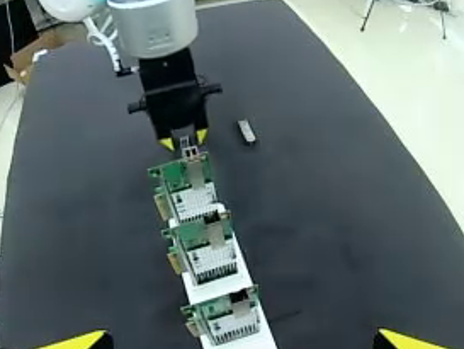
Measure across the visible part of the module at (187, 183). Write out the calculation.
Actual span ≈ 6.3 cm
Edge pixels: (156, 191), (212, 178)
Span in pixels = √((212 − 156)² + (191 − 178)²) = 57 px
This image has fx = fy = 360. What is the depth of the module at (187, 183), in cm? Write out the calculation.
Depth = focal length × actual span ÷ span in pixels = 360 × 6.3 ÷ 57 = 39.8 cm
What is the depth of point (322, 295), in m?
0.426
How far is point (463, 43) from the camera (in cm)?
215.8
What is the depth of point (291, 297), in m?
0.426
